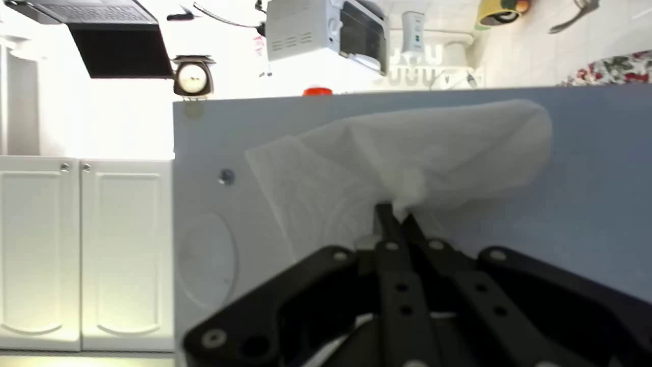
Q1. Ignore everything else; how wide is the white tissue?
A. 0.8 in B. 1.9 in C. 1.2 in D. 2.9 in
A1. B

